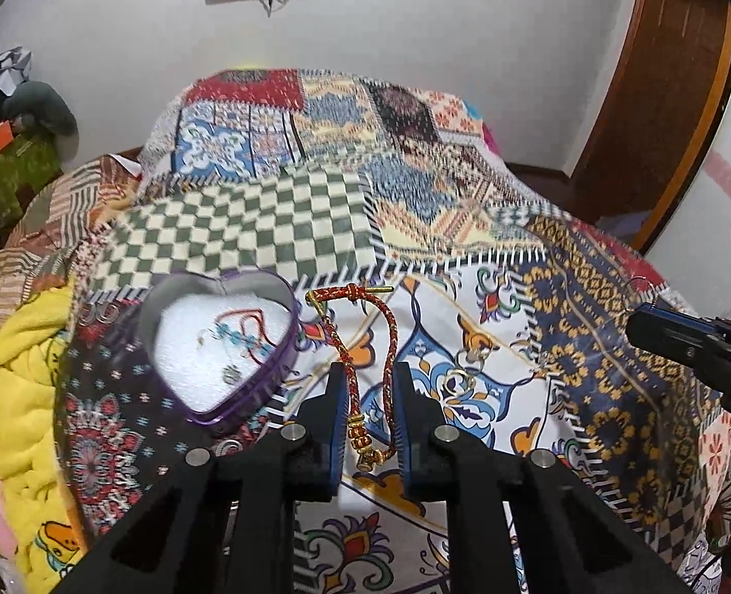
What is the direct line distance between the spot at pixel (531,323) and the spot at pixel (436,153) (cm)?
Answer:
46.2
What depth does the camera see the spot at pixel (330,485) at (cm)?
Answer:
6.7
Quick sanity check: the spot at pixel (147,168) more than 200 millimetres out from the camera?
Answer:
Yes.
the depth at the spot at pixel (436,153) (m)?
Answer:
0.573
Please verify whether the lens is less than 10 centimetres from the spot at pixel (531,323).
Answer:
No.
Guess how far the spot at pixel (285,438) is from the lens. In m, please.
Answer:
0.077
